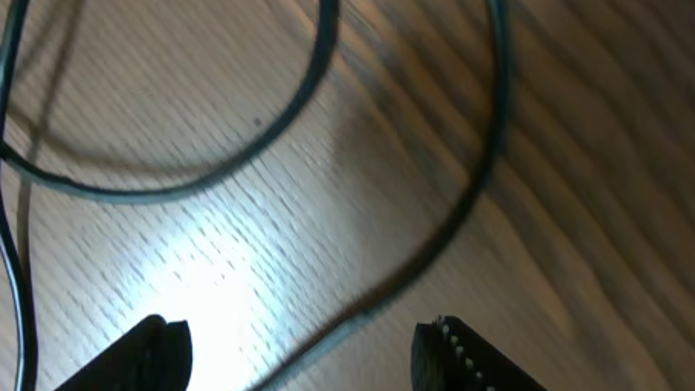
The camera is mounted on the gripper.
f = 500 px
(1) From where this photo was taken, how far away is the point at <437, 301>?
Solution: approx. 6.6 in
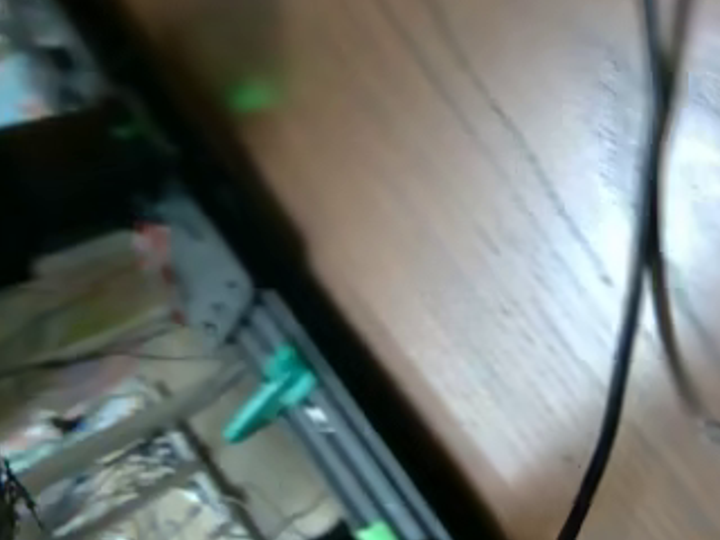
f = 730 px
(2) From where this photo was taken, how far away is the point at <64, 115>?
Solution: approx. 13.1 in
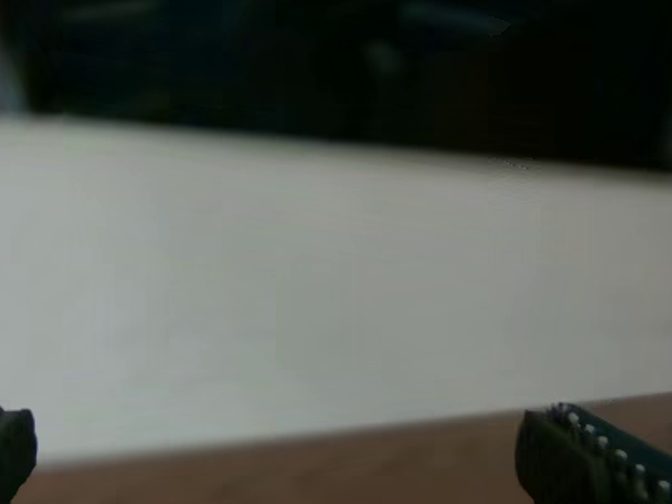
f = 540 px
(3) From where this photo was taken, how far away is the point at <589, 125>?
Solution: approx. 37.3 in
